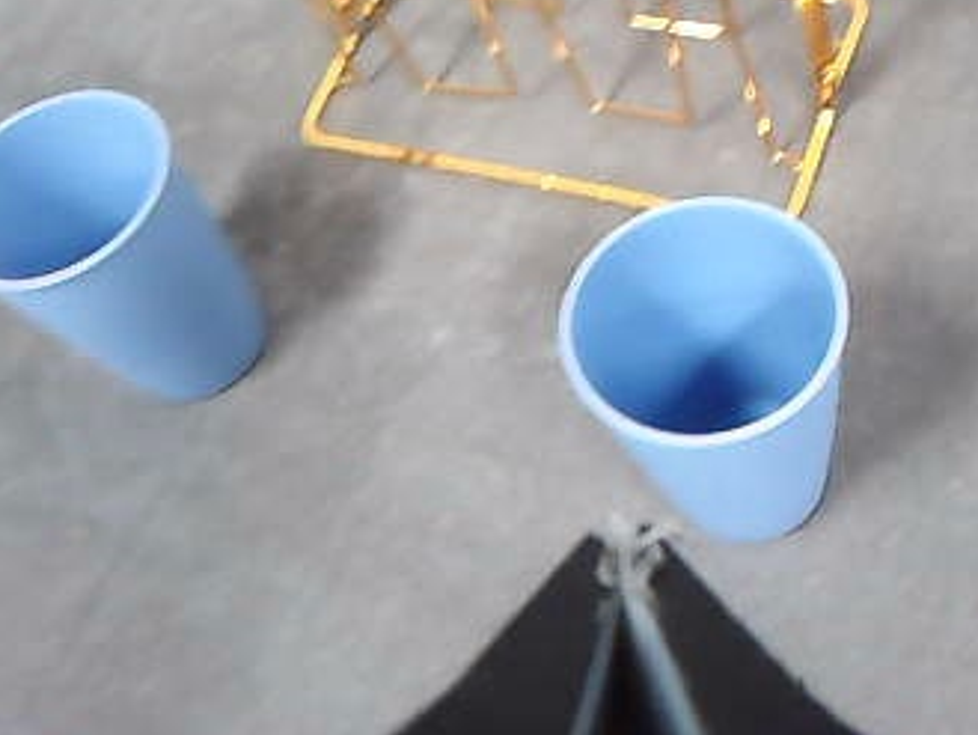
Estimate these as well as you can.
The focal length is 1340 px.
Question: Looking at this photo, what's the depth of the blue cup at column 72, row 218? Measure in centimeters.
Answer: 51.3

Question: Is the blue cup at column 72, row 218 to the gripper's left or to its right?
Answer: left

